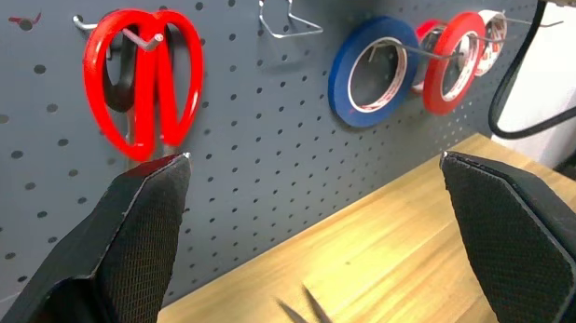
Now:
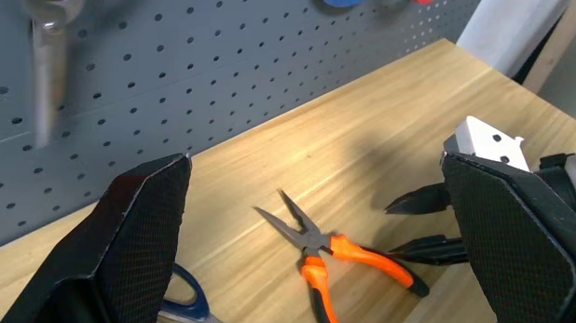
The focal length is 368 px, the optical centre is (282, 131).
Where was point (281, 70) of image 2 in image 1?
[316, 183]
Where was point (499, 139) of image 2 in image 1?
hidden
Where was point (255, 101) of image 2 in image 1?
[294, 212]
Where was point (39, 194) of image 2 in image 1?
hidden
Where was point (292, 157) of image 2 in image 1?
[331, 265]
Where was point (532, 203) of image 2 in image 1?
on the gripper
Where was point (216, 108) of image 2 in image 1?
[259, 222]
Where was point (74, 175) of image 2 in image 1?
hidden
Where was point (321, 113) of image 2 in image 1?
[358, 218]
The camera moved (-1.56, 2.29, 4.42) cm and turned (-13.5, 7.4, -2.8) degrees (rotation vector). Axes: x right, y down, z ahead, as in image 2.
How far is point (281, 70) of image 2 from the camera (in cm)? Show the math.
In image 1: (316, 183)
Lens distortion: small
Corrected for the turn = (316, 183) rotated by (13.5, -7.4, 2.8) degrees = (268, 96)
Parallax in y = 96 - 70 = 26 px
Pixels from centre = 96 - 131 = -35 px
Depth = (focal length * move down - pixels from centre * move ahead) / parallax = (368 * 2.29 - (-35) * 4.42) / 26 = (842.72 - (-154.7)) / 26 = 997.42 / 26 = 38.4 cm
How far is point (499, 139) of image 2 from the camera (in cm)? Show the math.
In image 1: hidden, so can't triangulate
Depth ~ 23.2 cm
